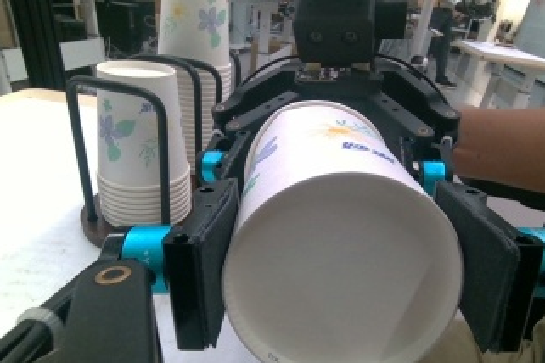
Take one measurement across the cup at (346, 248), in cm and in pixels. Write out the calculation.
Actual size ≈ 5.1 cm
Edges: (236, 225), (460, 273)
Size in pixels = sqrt((460 - 236)^2 + (273 - 225)^2) = 229 px
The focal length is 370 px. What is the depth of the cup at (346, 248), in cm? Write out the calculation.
Depth = focal length * actual size / size in pixels = 370 * 5.1 / 229 = 8.2 cm
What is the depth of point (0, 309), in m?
0.23
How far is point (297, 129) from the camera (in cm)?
11.6
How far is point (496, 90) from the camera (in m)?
3.53
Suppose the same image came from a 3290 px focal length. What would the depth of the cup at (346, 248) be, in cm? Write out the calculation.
Depth = focal length * actual size / size in pixels = 3290 * 5.1 / 229 = 73.3 cm
